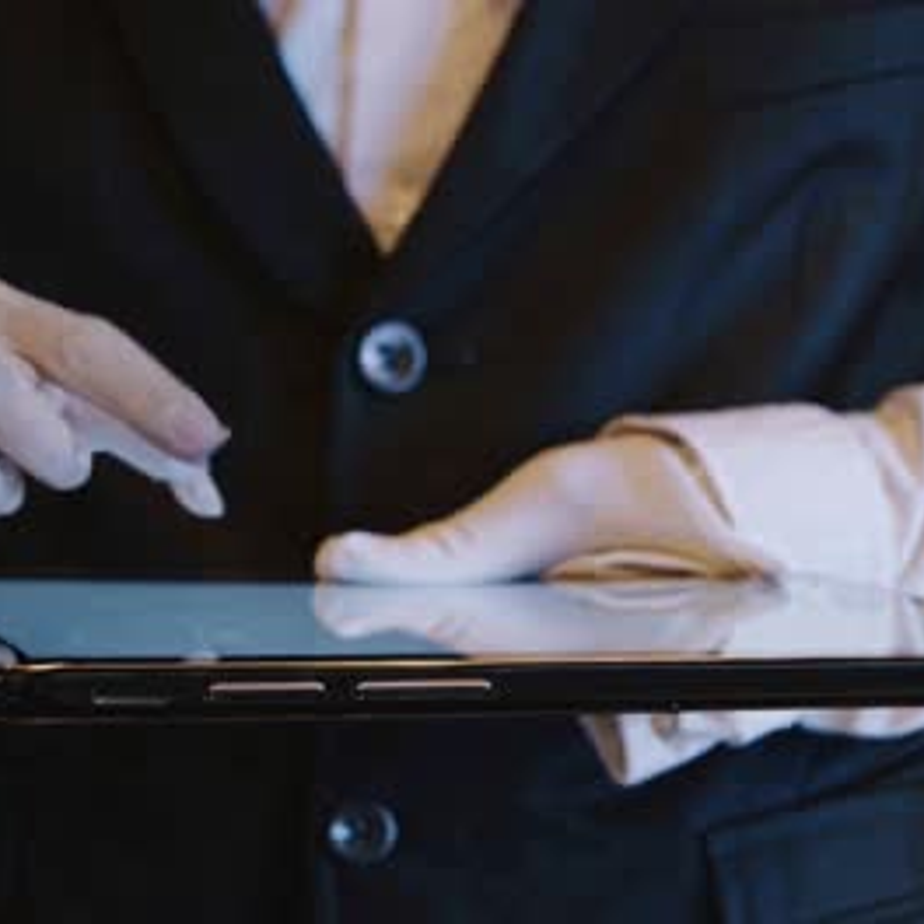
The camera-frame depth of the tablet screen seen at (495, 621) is 584 mm.
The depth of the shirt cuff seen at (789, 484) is 673 mm.
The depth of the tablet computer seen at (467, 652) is 544 mm.
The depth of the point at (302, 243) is 708 mm.
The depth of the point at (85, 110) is 723 mm.
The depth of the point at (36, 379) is 638 mm.
